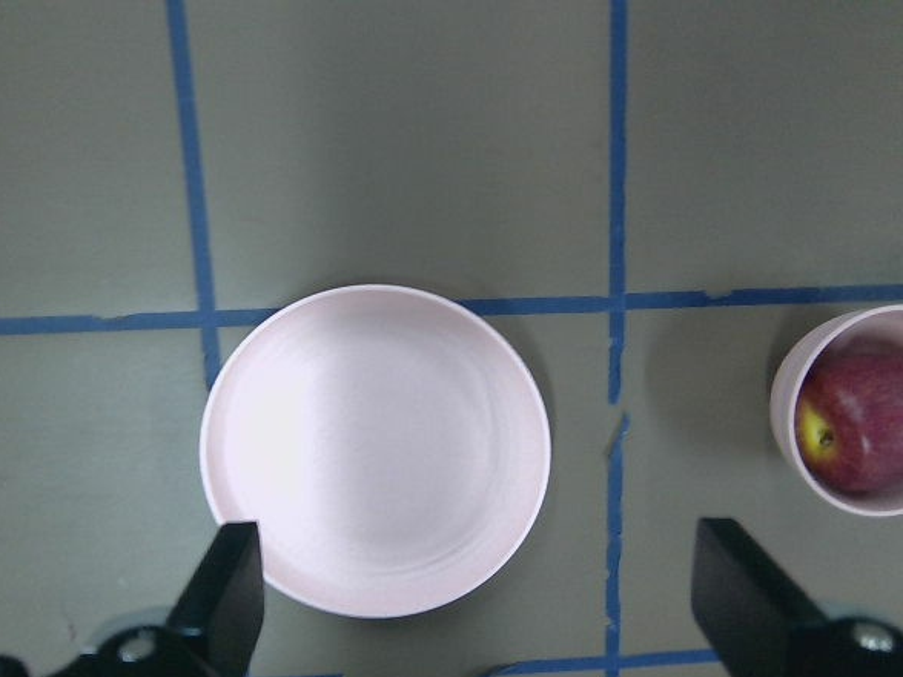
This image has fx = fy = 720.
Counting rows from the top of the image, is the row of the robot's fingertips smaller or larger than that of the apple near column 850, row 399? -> larger
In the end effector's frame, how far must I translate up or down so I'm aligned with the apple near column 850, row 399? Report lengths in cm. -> 2.6cm down
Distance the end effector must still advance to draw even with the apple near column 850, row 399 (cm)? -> 23.0cm
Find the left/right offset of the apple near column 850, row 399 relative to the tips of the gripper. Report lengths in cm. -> 21.2cm right
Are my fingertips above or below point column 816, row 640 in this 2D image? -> above
